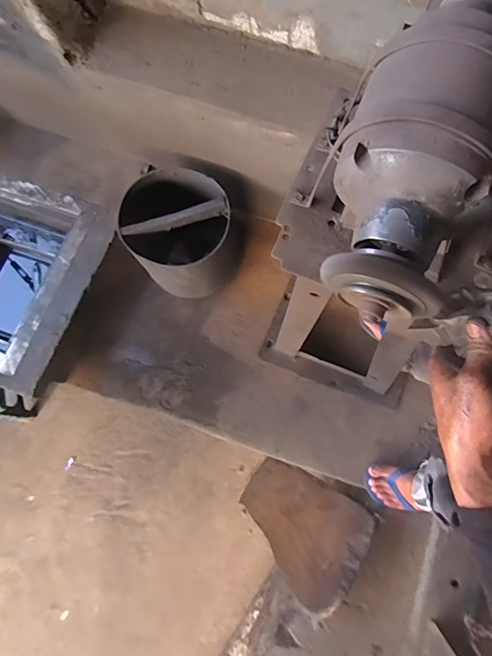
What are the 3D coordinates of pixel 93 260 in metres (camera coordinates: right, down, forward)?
(-0.462, -0.215, 1.368)

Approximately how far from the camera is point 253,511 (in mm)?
1889

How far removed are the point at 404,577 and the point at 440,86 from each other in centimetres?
124.3

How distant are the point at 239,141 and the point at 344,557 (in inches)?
43.20

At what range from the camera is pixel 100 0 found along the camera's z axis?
96.9 centimetres

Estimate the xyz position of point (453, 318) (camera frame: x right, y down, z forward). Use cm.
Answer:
(19.6, -0.9, 39.2)

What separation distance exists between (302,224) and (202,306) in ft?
2.833

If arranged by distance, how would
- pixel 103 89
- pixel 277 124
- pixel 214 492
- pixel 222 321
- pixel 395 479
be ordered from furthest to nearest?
pixel 214 492, pixel 222 321, pixel 395 479, pixel 103 89, pixel 277 124

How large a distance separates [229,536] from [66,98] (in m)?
1.955

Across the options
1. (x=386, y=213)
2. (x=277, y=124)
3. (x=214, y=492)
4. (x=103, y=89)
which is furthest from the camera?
(x=214, y=492)

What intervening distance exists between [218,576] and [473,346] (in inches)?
84.03

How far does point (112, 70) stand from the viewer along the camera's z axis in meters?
0.987

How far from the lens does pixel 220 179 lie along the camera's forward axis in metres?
1.393

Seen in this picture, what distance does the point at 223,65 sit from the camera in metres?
0.946

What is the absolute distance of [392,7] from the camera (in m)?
0.731

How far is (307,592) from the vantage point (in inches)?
49.22

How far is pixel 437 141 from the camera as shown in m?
0.336

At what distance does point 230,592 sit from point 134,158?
191.0cm

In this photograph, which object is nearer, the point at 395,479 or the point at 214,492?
the point at 395,479

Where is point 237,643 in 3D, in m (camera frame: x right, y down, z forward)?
(-0.018, 1.285, 1.980)

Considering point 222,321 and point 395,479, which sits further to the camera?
point 222,321

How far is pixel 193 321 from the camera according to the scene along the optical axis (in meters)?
1.410

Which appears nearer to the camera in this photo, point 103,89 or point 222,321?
point 103,89
